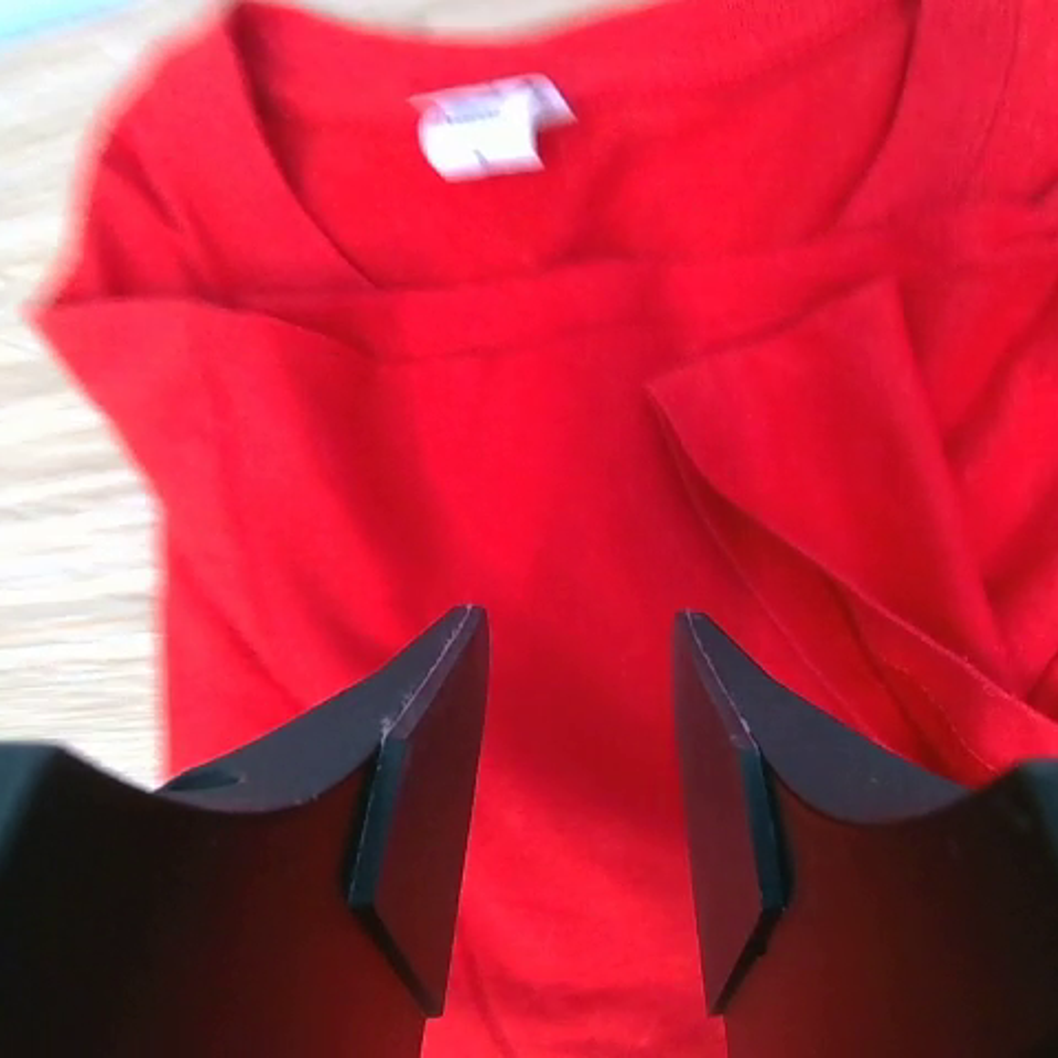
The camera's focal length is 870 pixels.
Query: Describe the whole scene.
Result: A garment lies loosely folded on a pale, wood-grained surface, with a white label showing inside its red neckline. Two dark gripper fingers reach in from the bottom of the view, held apart over the fabric.
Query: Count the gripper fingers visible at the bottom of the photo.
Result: There are two gripper fingers.
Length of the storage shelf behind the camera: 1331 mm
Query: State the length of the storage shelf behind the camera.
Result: 1331 mm
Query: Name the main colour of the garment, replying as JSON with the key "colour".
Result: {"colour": "red"}
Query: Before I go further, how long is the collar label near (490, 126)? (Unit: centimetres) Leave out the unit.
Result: 3.7
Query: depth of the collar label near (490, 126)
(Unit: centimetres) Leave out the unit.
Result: 19.6
